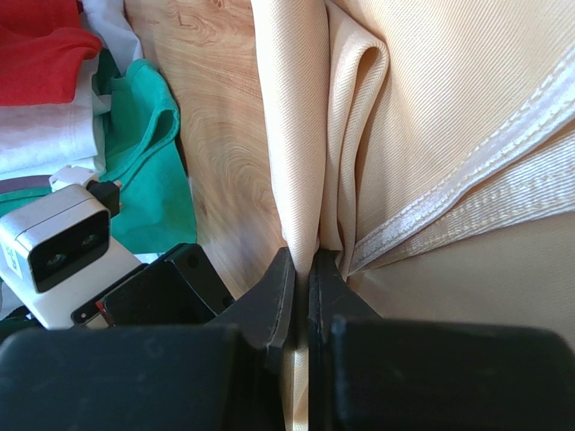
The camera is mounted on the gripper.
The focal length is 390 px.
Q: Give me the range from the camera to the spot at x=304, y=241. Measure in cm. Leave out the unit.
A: 12.2
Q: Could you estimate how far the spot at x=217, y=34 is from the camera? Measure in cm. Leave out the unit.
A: 20.9
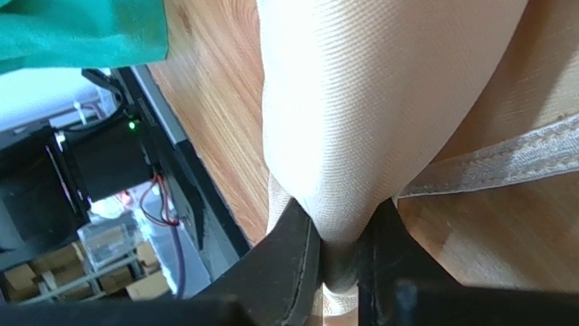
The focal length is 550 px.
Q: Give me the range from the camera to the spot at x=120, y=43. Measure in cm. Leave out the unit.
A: 30.2
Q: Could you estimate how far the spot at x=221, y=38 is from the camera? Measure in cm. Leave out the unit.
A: 23.6
